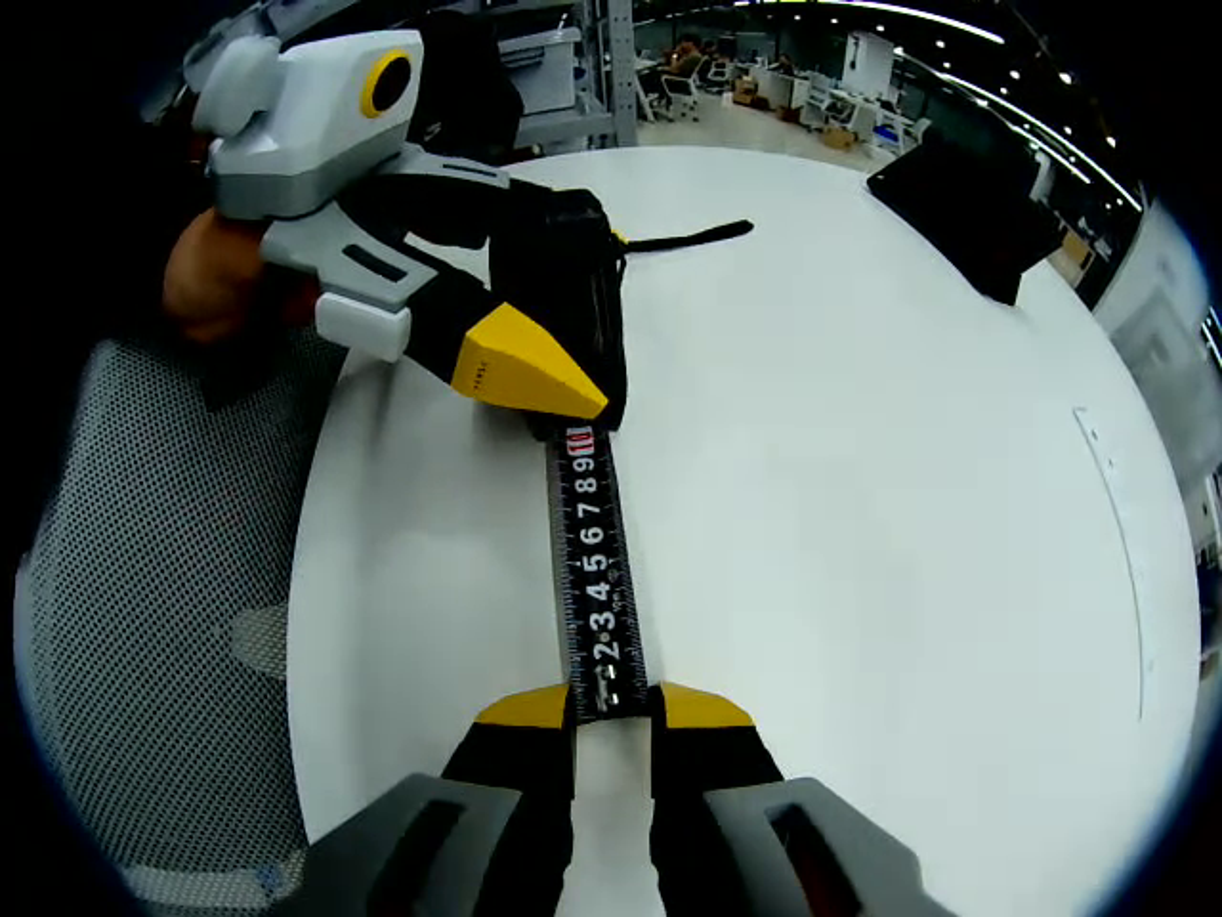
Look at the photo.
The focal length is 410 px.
Q: Teleop here, how wide is the tape measure so I can set the jaws?
A: approx. 0.9 in
